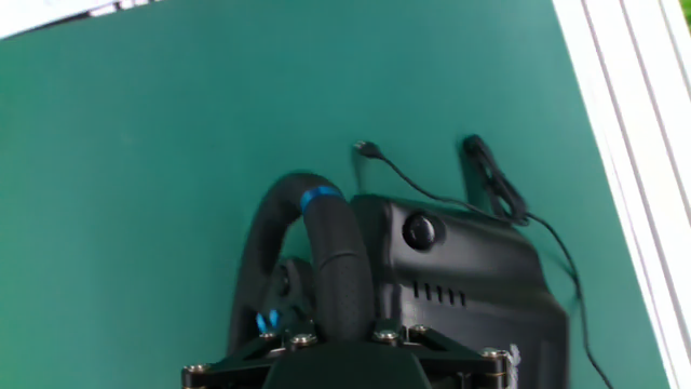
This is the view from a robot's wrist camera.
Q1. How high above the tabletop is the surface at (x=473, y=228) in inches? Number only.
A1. 4.4

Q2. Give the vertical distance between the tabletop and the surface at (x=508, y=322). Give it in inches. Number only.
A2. 4.7

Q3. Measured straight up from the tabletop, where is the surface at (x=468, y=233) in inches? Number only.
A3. 4.6

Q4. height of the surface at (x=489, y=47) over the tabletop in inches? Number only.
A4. 0.0

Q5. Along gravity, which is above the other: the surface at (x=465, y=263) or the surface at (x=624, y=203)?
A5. surface at (x=465, y=263)

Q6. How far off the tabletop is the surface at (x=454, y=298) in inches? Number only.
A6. 5.7

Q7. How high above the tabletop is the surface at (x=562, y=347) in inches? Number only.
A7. 3.4

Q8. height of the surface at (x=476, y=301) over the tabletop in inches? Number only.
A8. 5.3

